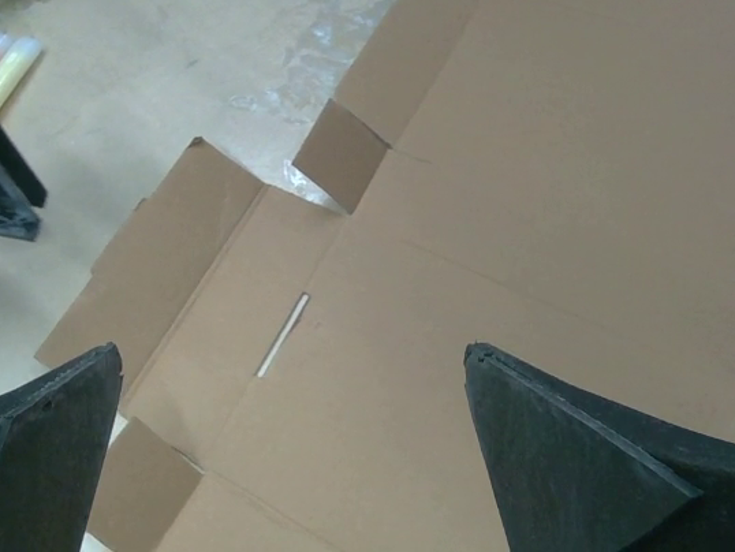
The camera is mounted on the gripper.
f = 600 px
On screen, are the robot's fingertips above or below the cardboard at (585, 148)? below
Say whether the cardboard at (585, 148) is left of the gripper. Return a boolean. false
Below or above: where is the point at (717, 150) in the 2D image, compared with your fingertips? above
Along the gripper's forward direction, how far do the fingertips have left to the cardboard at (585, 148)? about 23.5 cm
